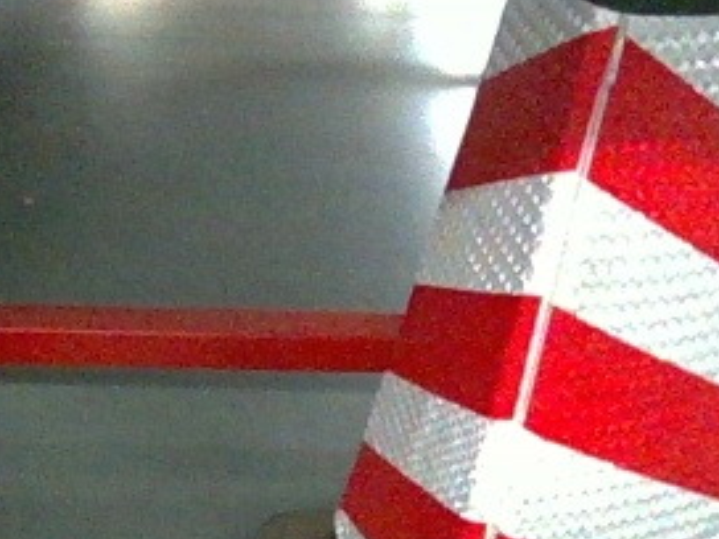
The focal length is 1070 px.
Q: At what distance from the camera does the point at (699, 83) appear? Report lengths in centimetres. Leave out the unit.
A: 48.5
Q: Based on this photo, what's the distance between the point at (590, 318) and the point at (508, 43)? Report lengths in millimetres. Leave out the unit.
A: 143
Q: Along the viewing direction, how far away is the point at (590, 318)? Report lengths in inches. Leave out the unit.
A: 20.3
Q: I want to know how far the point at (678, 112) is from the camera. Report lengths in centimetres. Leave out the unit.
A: 48.7
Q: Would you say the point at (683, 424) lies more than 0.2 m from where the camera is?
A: yes
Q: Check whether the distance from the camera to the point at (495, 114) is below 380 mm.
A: no
